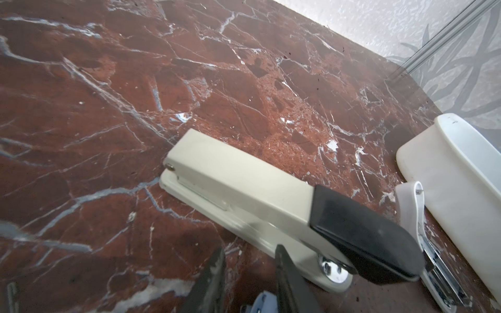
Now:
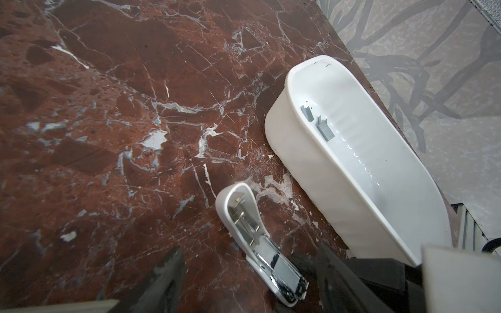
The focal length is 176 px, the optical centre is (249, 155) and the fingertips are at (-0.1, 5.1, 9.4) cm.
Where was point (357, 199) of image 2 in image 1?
out of view
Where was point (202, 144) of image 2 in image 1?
[357, 157]
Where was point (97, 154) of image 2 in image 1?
[308, 143]
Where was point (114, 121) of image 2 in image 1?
[312, 128]
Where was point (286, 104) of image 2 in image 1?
[434, 138]
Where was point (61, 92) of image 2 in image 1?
[289, 105]
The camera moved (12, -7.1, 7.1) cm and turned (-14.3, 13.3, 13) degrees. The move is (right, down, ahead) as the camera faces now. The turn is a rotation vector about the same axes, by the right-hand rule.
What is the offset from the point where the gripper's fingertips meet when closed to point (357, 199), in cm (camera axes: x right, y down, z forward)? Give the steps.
Match in image 1: out of view, so can't triangulate
Depth by eye ~ 15.3 cm
Right of the camera ~ 9.4 cm
Down from the camera ~ 3.6 cm
Offset = (right, down, depth) - fingertips = (9.4, 3.6, 15.3) - (-0.1, 5.1, 9.4) = (9.5, -1.5, 5.9) cm
Would the fingertips close on that exact spot? no
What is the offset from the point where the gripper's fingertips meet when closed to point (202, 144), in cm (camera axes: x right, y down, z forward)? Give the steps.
Match in image 1: (357, 157)
Lens distortion: small
Corrected for the turn = (357, 157) rotated by (14.3, -13.3, -13) degrees = (303, 96)
Shift in x = 303 - 202 = 101 px
Pixels from centre = 303 - 249 = 54 px
Depth = (focal length * move right - pixels from centre * move ahead) / shift = (176 * 12 - 54 * 7.1) / 101 = (2112 - 383.4) / 101 = 1728.6 / 101 = 17.1 cm
Right of the camera = (x - centre x) * depth / focal length = (202 - 249) * 17.1 / 176 = -4.6 cm
Down from the camera = (y - centre y) * depth / focal length = (144 - 155) * 17.1 / 176 = -1.1 cm
Offset = (right, down, depth) - fingertips = (-4.6, -1.1, 17.1) - (-0.1, 5.1, 9.4) = (-4.5, -6.2, 7.7) cm
Would the fingertips close on that exact spot? no
